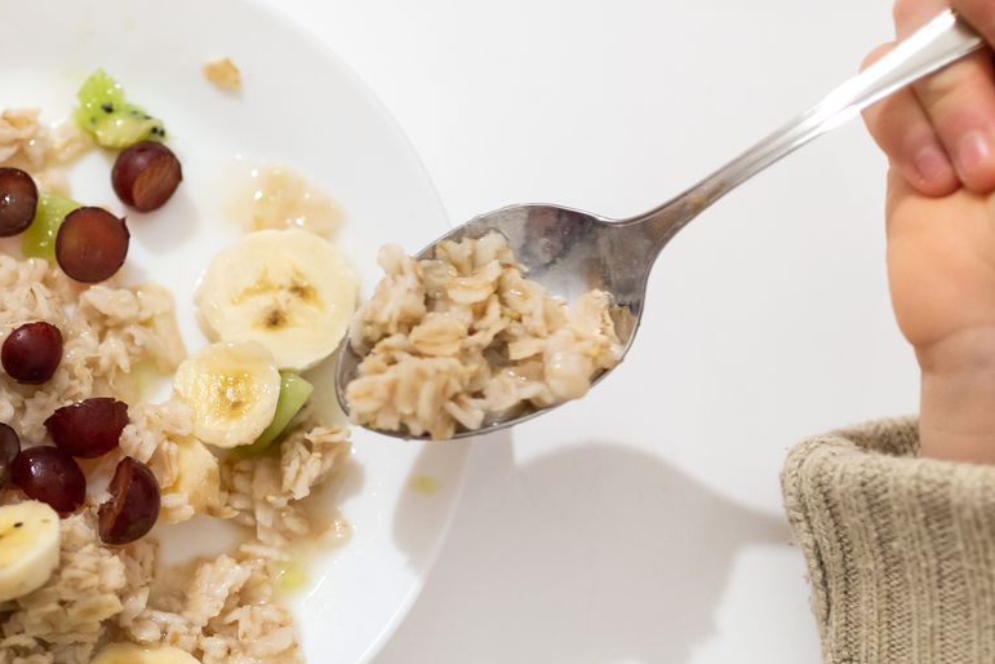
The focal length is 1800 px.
Can you estimate how far the metal spoon @ (936, 45) is from the banana slice @ (279, 295)? -> 14.6 cm
How much distance separates the camera from the banana slice @ (279, 295)? -> 39.5 cm
how far away is the metal spoon from the camera in this shot -> 36.0 cm
What's the camera depth reading for the surface at (238, 314)? -> 39.3 cm
Depth reading at the surface at (307, 549)? -> 39.4 cm
Does the surface at (929, 184) lie beyond 18 cm of the camera? Return a boolean. -> True
